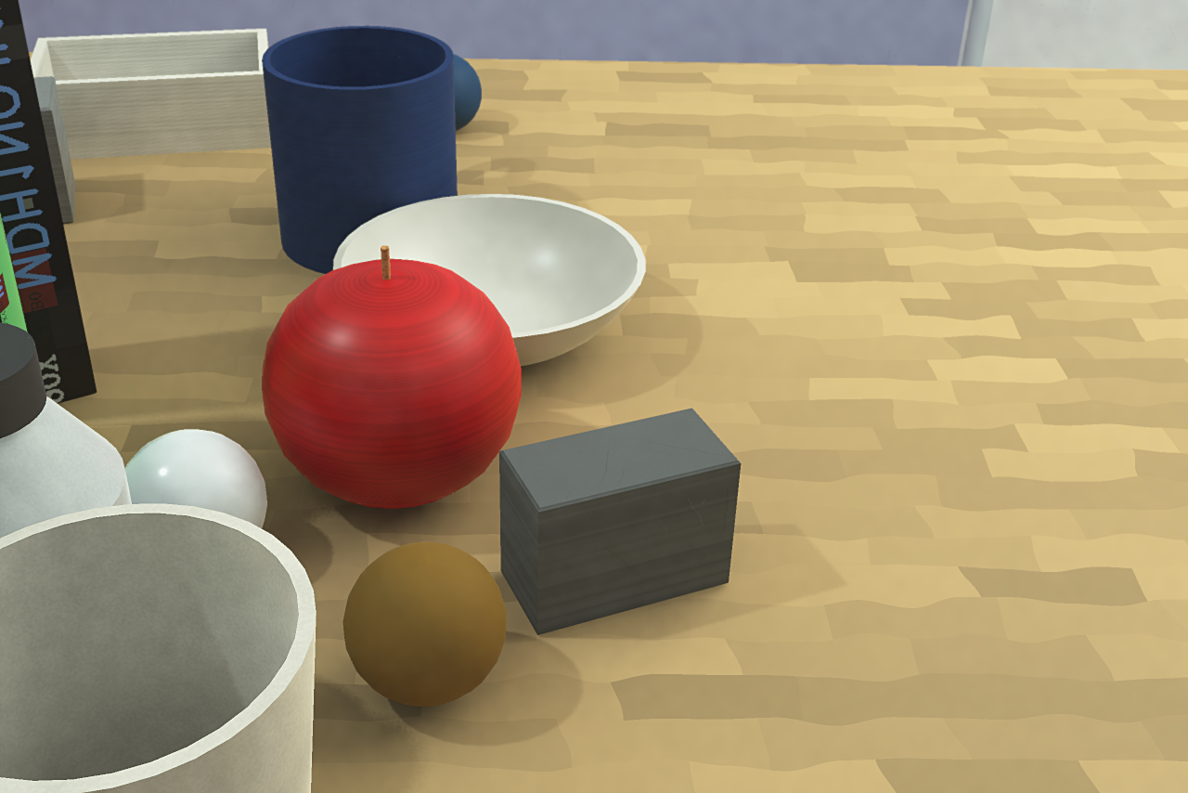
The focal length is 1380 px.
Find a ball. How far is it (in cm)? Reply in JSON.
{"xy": [424, 624], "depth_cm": 34.3}
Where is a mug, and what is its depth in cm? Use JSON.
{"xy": [356, 131], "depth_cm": 53.4}
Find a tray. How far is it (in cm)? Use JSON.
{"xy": [159, 100], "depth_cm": 65.5}
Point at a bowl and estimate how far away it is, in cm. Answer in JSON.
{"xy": [517, 261], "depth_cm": 56.3}
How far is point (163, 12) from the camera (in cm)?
319.9
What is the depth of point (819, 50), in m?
3.407
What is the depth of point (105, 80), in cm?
64.6
